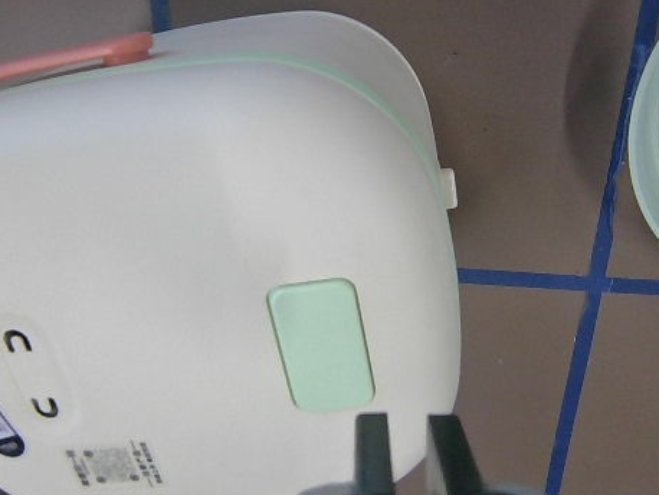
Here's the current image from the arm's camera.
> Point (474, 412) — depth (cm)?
43.3cm.
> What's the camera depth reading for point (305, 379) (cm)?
20.3cm.
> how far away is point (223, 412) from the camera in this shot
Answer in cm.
21.2cm.
